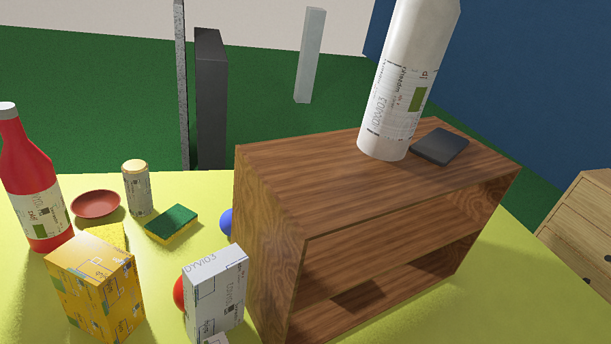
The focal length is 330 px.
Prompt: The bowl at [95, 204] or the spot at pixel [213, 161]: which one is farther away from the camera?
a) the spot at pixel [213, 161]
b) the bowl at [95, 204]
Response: a

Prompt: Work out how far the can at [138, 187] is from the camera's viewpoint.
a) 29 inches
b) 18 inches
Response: a

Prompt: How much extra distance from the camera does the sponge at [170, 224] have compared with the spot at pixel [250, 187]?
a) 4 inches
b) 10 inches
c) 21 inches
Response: b

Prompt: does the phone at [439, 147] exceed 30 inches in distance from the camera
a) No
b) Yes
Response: a

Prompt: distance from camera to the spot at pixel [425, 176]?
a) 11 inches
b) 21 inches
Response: b

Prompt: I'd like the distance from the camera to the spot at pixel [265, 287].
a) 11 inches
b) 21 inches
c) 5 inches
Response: b

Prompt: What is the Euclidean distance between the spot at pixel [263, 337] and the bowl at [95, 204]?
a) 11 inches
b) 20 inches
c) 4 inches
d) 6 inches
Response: b

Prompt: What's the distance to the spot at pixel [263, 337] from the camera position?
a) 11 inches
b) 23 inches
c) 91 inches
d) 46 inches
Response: b

